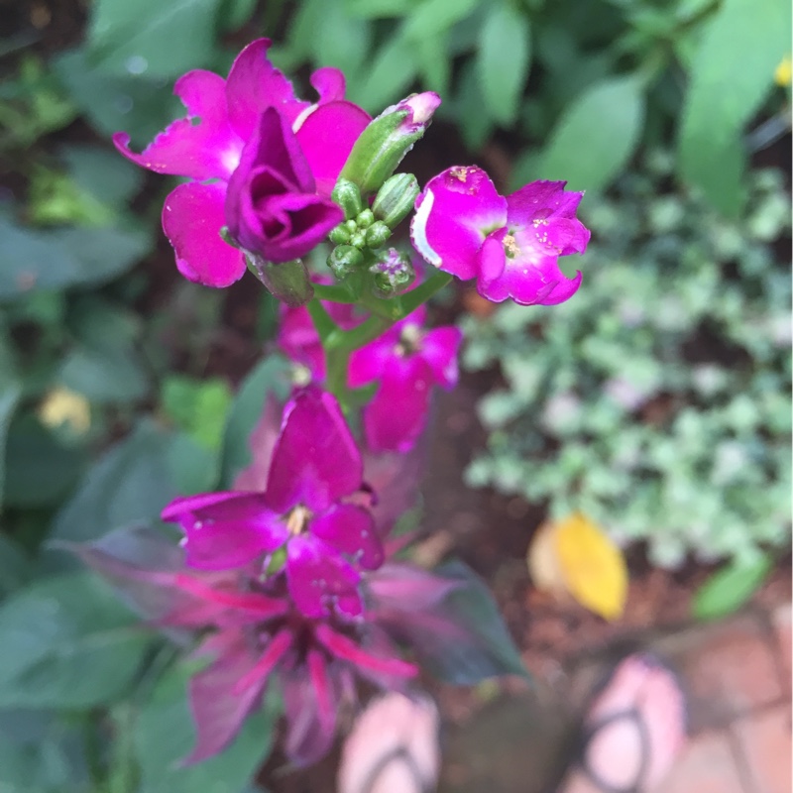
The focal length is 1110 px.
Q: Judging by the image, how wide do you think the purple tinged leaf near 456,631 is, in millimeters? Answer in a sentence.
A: For the purple tinged leaf near 456,631, the width is 24 mm.
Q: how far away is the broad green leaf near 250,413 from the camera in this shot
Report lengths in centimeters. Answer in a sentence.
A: Looking through the camera, the broad green leaf near 250,413 is about 28 cm away.
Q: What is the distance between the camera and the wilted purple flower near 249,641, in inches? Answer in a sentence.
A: The range from the camera to the wilted purple flower near 249,641 is 10 in.
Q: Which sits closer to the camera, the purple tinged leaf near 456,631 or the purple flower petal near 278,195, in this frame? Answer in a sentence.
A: In this photo, of the purple tinged leaf near 456,631 and the purple flower petal near 278,195, the one closer to the camera is the purple flower petal.
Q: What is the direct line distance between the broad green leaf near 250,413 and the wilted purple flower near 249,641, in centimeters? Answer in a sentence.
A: The estimated distance from the wilted purple flower near 249,641 to the broad green leaf near 250,413 is 6 cm.
